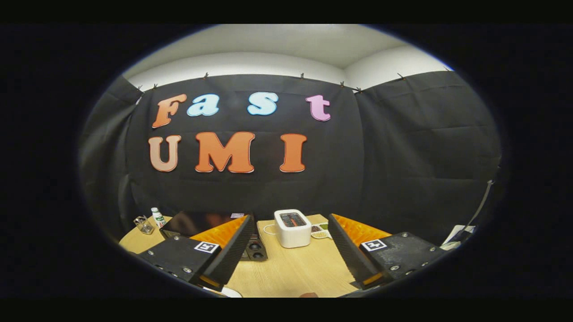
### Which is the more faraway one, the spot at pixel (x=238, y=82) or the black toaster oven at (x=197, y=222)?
the spot at pixel (x=238, y=82)

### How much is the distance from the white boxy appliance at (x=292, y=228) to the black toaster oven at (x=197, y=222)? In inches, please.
15.5 inches

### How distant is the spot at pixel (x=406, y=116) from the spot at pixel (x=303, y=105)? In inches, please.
30.0 inches

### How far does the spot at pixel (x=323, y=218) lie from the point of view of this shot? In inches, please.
34.6 inches

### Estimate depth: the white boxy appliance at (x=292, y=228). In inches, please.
20.1 inches

